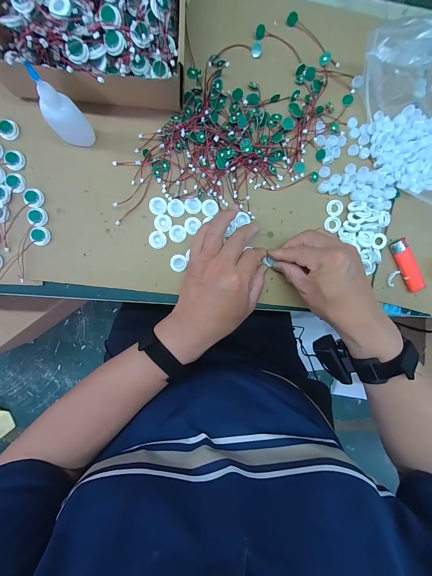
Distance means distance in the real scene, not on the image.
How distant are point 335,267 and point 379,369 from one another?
131 millimetres

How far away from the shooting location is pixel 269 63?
1.110ft

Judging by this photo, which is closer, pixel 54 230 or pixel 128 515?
pixel 128 515

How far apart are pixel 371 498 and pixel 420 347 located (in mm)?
621

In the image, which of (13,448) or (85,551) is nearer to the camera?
(85,551)

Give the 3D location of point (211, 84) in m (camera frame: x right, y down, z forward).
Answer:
(-0.007, -0.262, 0.320)

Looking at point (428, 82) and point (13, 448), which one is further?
point (428, 82)

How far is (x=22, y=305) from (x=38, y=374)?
0.43 meters

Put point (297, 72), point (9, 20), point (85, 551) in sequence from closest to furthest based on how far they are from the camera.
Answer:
point (85, 551) < point (9, 20) < point (297, 72)

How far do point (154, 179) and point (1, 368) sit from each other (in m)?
1.17

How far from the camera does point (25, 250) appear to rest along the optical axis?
307 millimetres

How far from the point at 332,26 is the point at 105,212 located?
396 millimetres

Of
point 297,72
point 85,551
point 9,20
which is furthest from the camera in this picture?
point 297,72

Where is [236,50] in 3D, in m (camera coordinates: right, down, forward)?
(0.026, -0.316, 0.332)

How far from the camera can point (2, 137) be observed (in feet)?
0.99

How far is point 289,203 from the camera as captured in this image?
352 mm

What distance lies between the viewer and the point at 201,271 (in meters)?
0.29

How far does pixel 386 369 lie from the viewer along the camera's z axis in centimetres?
27.9

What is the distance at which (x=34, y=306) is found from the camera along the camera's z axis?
735 mm

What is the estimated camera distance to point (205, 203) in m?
0.34

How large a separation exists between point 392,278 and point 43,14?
0.53 m

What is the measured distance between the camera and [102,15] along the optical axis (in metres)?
0.26

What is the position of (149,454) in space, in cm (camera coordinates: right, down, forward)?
(-6.8, 16.9, 24.5)
